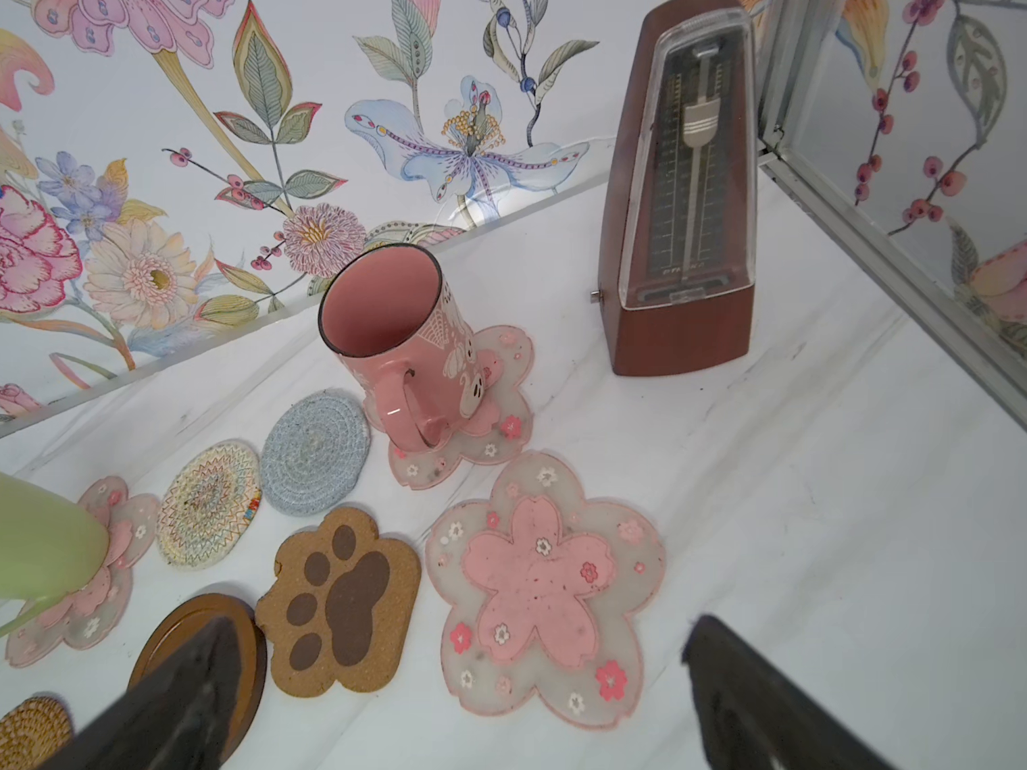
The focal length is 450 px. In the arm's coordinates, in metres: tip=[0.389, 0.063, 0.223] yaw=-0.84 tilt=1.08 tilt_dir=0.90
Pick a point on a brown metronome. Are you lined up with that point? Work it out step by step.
Brown metronome: at (682, 190)
Where the gripper would land if it went straight down: (563, 683)
Error right in the picture ≈ 0.106 m
Error up in the picture ≈ 0.206 m
Picture right, in the arm's axes = (cos(yaw), sin(yaw)) = (cos(-0.84), sin(-0.84)) = (0.667, -0.745)
Picture up, in the arm's axes = (-sin(yaw), cos(yaw)) = (0.745, 0.667)
Move = error right · picture right + error up · picture up = 0.106 · (0.667, -0.745) + 0.206 · (0.745, 0.667) = (0.224, 0.058) m
Target = tip + move = (0.389, 0.063) + (0.224, 0.058) = (0.613, 0.121) m
Length of the move = √(0.224² + 0.058²) = 0.231 m
Lined up (within 0.02 m)? 0.231 ≥ 0.02, so no
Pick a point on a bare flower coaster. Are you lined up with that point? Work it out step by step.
Bare flower coaster: at (550, 582)
Where the gripper would land if it went straight down: (563, 683)
Error right in the picture ≈ -0.001 m
Error up in the picture ≈ 0.052 m
Picture right, in the arm's axes = (cos(yaw), sin(yaw)) = (cos(-0.84), sin(-0.84)) = (0.667, -0.745)
Picture up, in the arm's axes = (-sin(yaw), cos(yaw)) = (0.745, 0.667)
Move = error right · picture right + error up · picture up = -0.001 · (0.667, -0.745) + 0.052 · (0.745, 0.667) = (0.038, 0.035) m
Target = tip + move = (0.389, 0.063) + (0.038, 0.035) = (0.427, 0.098) m
Length of the move = √(0.038² + 0.035²) = 0.052 m
Lined up (within 0.02 m)? 0.052 ≥ 0.02, so no
